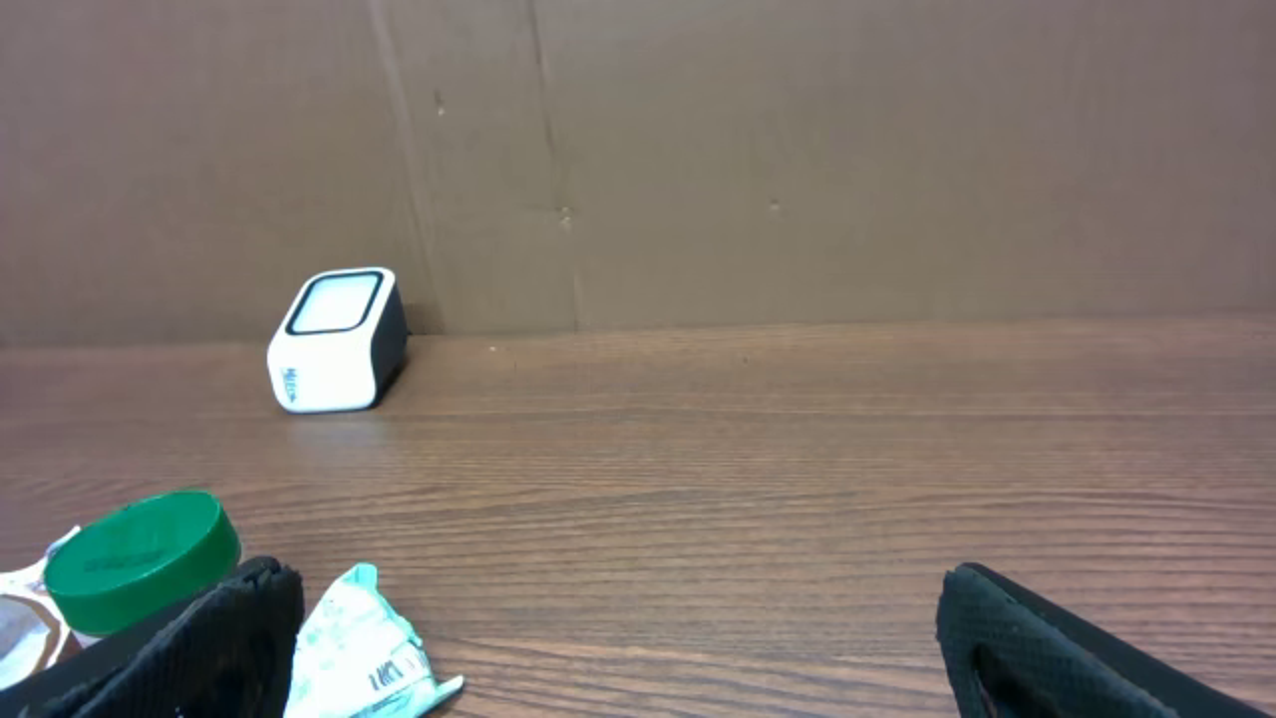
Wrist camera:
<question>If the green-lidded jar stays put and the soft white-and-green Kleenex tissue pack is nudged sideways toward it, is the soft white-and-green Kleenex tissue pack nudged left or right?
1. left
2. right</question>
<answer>1.</answer>
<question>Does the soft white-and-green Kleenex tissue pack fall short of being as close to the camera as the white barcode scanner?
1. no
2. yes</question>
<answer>1.</answer>
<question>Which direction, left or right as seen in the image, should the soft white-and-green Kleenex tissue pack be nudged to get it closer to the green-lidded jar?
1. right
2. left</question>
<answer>2.</answer>
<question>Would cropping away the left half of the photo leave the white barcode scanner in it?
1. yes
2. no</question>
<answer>2.</answer>
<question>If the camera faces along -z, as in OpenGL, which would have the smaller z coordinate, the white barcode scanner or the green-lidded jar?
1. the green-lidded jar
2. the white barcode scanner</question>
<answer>2.</answer>
